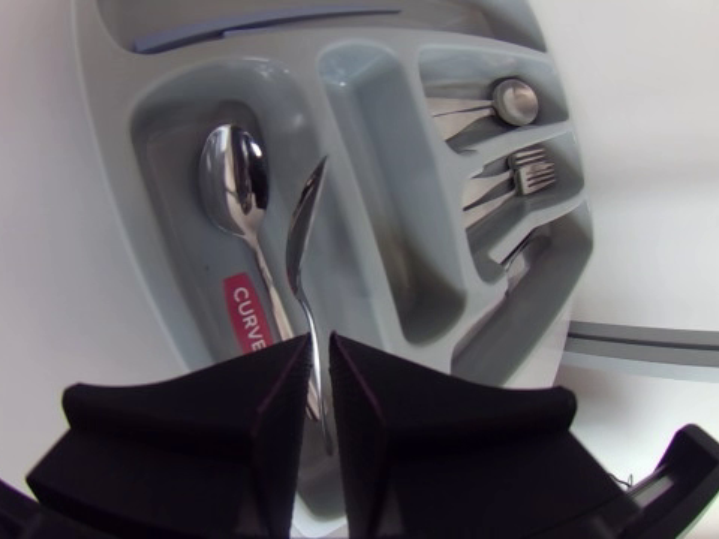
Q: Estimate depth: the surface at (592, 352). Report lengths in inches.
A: 15.4 inches
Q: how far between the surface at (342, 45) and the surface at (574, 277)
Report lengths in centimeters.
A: 26.4 centimeters
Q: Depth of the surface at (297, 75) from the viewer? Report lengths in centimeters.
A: 9.9 centimeters
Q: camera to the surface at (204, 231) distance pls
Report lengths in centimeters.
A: 11.4 centimeters
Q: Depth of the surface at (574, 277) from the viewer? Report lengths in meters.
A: 0.259 meters
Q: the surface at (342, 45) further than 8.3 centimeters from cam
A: Yes
